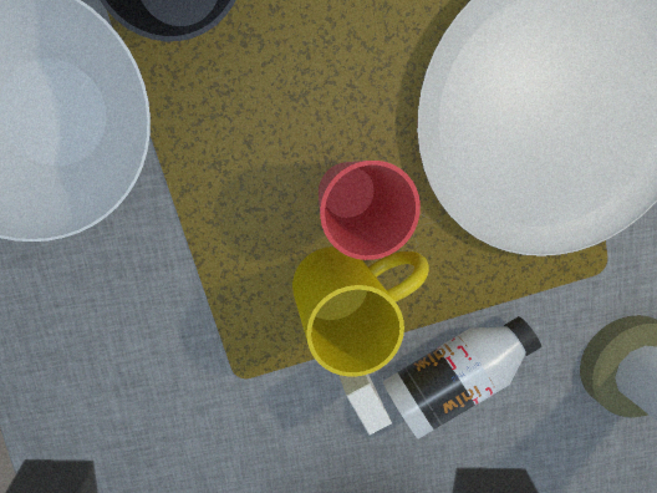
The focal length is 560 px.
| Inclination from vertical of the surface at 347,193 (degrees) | 90 |
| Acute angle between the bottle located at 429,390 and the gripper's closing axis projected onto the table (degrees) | 34 |
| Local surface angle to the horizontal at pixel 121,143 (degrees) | 52 |
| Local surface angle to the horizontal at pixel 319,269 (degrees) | 90 |
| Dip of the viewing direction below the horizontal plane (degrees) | 72 |
